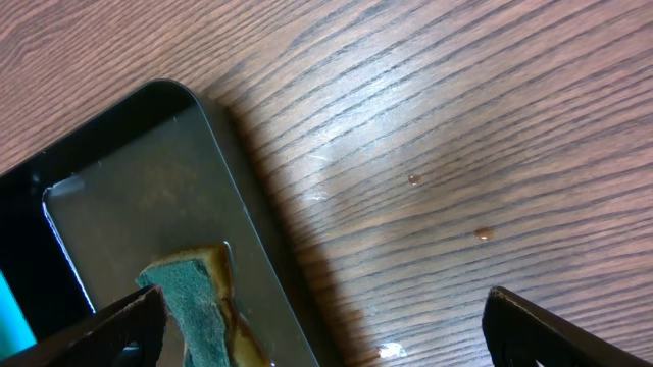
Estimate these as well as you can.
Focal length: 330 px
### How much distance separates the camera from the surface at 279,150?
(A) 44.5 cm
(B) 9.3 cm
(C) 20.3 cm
(C)

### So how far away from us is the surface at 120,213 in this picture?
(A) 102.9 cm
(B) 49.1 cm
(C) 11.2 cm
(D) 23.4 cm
(D)

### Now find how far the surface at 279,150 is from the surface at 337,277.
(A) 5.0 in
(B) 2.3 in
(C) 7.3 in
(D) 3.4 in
(D)

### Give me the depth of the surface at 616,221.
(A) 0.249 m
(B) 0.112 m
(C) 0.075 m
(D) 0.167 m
(D)

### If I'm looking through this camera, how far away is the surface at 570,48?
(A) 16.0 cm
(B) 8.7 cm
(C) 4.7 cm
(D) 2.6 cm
(A)

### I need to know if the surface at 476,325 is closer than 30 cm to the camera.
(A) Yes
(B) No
(A)

